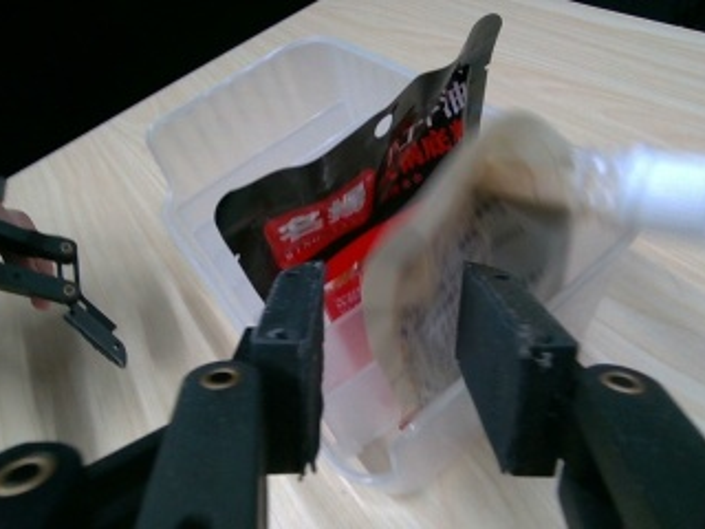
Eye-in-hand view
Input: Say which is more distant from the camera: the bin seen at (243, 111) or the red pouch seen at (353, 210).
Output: Checking the bin seen at (243, 111) against the red pouch seen at (353, 210), the farther from the camera turns out to be the bin.
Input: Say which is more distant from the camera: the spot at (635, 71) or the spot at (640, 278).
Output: Checking the spot at (635, 71) against the spot at (640, 278), the farther from the camera turns out to be the spot at (635, 71).
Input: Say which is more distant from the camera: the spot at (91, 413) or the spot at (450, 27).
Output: Checking the spot at (91, 413) against the spot at (450, 27), the farther from the camera turns out to be the spot at (450, 27).
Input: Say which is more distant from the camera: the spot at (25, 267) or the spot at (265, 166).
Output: Checking the spot at (25, 267) against the spot at (265, 166), the farther from the camera turns out to be the spot at (265, 166).
